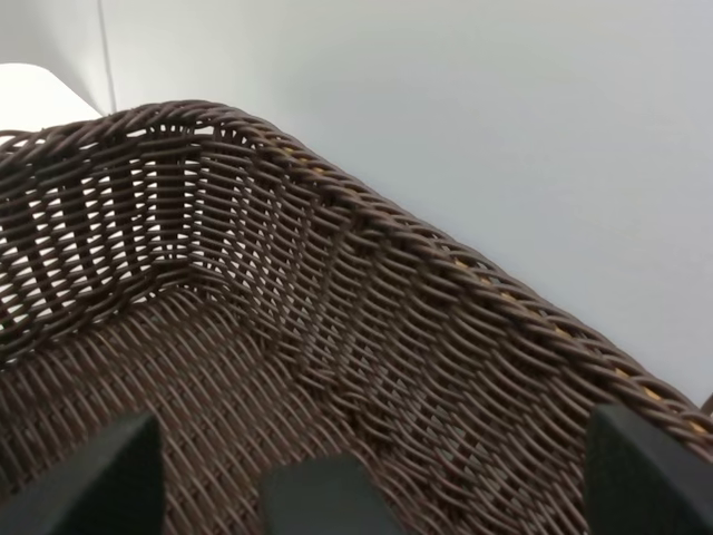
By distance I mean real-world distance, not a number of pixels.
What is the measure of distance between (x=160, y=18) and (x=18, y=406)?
0.760ft

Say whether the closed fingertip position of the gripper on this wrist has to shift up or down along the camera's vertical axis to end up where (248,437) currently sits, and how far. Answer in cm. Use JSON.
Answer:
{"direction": "down", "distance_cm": 4.3}

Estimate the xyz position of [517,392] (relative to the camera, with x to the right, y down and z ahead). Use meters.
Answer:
(0.065, 0.048, 0.266)

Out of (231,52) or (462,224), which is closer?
(462,224)

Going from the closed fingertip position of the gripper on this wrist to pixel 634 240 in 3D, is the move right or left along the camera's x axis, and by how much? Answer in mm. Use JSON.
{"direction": "right", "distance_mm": 95}

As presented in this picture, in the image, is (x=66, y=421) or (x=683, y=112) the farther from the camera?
(x=66, y=421)

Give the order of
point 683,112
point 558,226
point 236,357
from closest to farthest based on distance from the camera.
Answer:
point 683,112
point 558,226
point 236,357

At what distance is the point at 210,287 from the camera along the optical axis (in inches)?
13.96

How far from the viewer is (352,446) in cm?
30.8

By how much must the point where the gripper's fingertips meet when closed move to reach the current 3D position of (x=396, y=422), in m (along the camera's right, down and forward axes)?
(0.014, 0.038, 0.187)

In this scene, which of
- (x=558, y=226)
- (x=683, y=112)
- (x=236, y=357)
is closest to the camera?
(x=683, y=112)

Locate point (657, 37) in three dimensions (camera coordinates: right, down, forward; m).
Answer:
(0.094, -0.072, 0.209)

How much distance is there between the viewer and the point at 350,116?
0.318m

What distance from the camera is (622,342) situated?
0.260m

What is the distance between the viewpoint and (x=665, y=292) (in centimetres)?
23.9

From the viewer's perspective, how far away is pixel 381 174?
31.7 centimetres

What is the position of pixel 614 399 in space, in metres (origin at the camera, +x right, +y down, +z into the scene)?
(0.093, 0.045, 0.241)

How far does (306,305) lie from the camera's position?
325mm

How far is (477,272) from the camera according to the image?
26.2cm

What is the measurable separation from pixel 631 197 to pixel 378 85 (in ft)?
0.395

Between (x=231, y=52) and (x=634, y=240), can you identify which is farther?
(x=231, y=52)

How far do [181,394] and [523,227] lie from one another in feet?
0.557

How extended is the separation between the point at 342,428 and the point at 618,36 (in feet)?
0.651

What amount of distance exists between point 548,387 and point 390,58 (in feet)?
0.493

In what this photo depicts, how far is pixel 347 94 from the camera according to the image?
0.314 m

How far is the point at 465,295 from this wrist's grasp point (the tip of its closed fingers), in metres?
0.151

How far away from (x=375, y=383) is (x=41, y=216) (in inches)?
6.48
